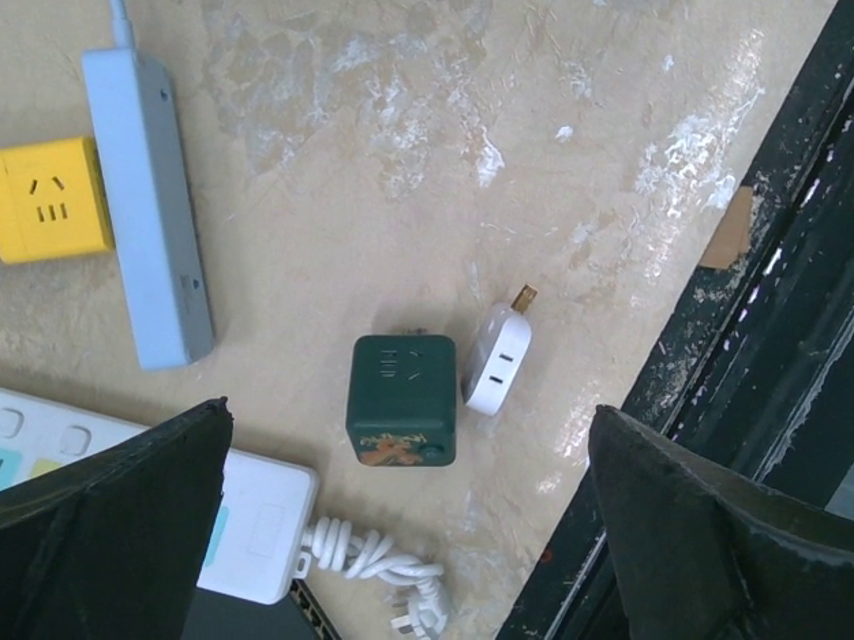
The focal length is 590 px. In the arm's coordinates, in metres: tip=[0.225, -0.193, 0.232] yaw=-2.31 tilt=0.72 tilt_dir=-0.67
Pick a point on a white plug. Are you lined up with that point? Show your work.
White plug: pixel (502, 333)
Going straight down, the gripper lands at: (445, 314)
Error right in the picture ≈ 0.032 m
Error up in the picture ≈ -0.002 m
Picture right, in the arm's axes = (cos(yaw), sin(yaw)) = (cos(-2.31), sin(-2.31)) = (-0.674, -0.739)
Picture up, in the arm's axes = (-sin(yaw), cos(yaw)) = (0.739, -0.674)
Move = error right * picture right + error up * picture up = 0.032 * (-0.674, -0.739) + (-0.002) * (0.739, -0.674) = (-0.023, -0.022) m
Goal = tip + move = (0.225, -0.193) + (-0.023, -0.022) = (0.202, -0.215) m
Distance to move = sqrt((-0.023)^2 + (-0.022)^2) = 0.032 m
Lined up (within 0.02 m)? 0.032 >= 0.02, so no
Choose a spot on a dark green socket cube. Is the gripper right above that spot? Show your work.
Dark green socket cube: pixel (401, 388)
Going straight down, the gripper lands at: (445, 314)
Error right in the picture ≈ -0.020 m
Error up in the picture ≈ -0.032 m
Picture right, in the arm's axes = (cos(yaw), sin(yaw)) = (cos(-2.31), sin(-2.31)) = (-0.674, -0.739)
Picture up, in the arm's axes = (-sin(yaw), cos(yaw)) = (0.739, -0.674)
Move = error right * picture right + error up * picture up = -0.020 * (-0.674, -0.739) + (-0.032) * (0.739, -0.674) = (-0.010, 0.036) m
Goal = tip + move = (0.225, -0.193) + (-0.010, 0.036) = (0.215, -0.157) m
Distance to move = sqrt((-0.010)^2 + 0.036^2) = 0.037 m
Lined up (within 0.02 m)? 0.037 >= 0.02, so no
